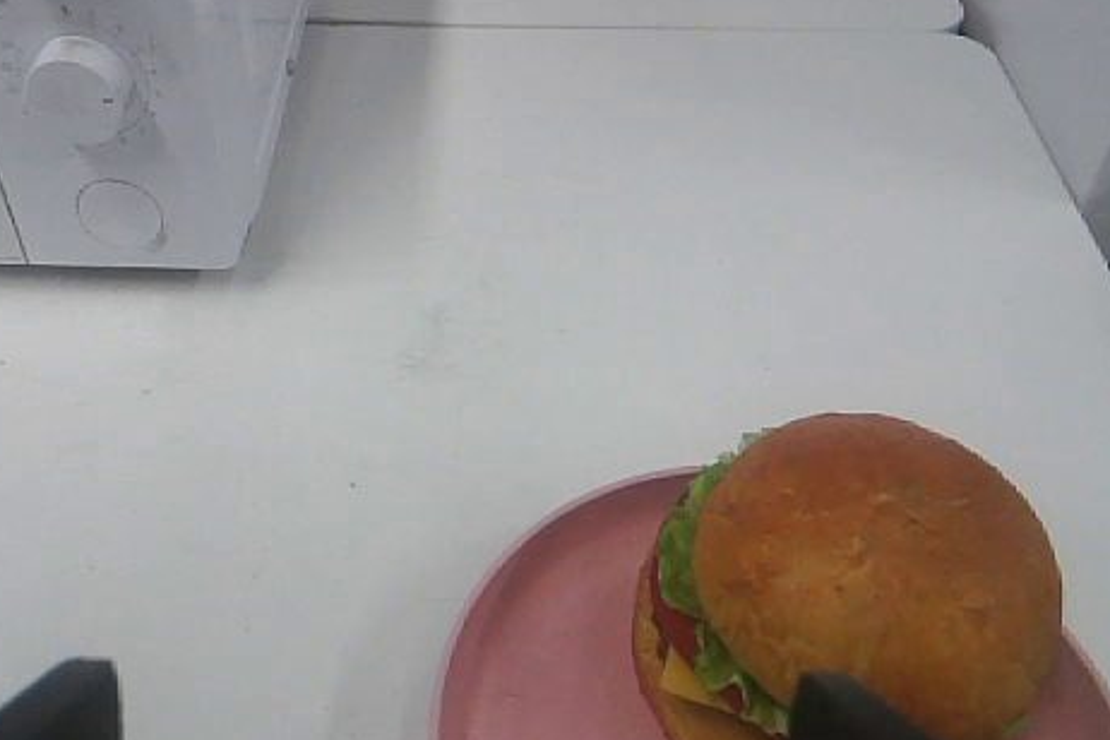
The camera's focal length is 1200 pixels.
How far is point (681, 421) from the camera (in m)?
0.485
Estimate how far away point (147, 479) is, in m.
0.467
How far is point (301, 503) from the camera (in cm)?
45.8
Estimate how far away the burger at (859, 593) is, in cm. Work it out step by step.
True size ~ 12.1 cm
Edges: (634, 648), (1050, 547)
Size in pixels = sqrt((1050 - 634)**2 + (648 - 547)**2) = 428 px
Distance = focal length * true size / size in pixels = 1200 * 12.1 / 428 = 33.9 cm
